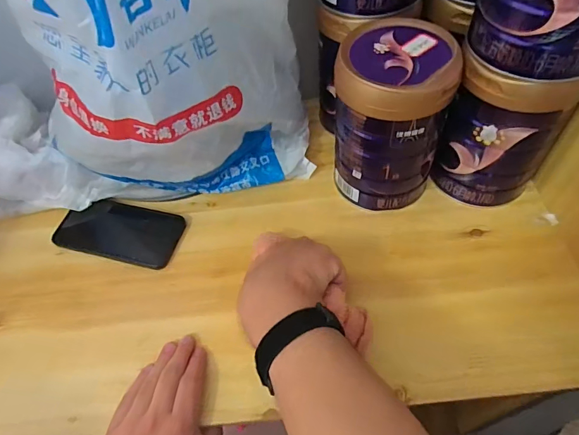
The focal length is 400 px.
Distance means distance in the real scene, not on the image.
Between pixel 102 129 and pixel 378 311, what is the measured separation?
1.158 feet

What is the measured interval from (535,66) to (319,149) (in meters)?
0.293

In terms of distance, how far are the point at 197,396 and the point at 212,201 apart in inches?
10.32

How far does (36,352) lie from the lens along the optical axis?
46.1cm

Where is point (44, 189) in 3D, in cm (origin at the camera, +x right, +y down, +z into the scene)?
(-33.1, -3.8, 54.6)

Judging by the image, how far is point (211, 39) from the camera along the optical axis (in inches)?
15.29

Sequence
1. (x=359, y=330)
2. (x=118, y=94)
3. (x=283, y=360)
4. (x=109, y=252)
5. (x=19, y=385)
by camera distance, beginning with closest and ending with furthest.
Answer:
(x=283, y=360) < (x=118, y=94) < (x=359, y=330) < (x=19, y=385) < (x=109, y=252)

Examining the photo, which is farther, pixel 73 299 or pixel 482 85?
pixel 73 299

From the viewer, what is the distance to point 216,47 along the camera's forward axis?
397 mm

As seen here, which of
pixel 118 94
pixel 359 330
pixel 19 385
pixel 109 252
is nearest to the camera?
pixel 118 94

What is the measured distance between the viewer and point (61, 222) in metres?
0.545

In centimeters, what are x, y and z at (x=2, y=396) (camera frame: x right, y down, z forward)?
(-31.6, 19.7, 44.0)

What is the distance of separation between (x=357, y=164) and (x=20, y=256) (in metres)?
0.447

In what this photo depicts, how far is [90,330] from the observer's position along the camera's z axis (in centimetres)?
47.0

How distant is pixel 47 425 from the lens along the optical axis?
0.427 m

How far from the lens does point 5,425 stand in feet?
1.405

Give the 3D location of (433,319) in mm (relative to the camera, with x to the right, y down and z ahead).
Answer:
(161, 115, 453)

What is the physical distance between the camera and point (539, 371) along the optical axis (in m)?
0.411

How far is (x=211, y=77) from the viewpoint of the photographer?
0.407m

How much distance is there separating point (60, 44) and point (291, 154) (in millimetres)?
290

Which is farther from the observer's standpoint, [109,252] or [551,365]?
[109,252]

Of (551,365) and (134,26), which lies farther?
(551,365)

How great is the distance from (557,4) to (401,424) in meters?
0.335
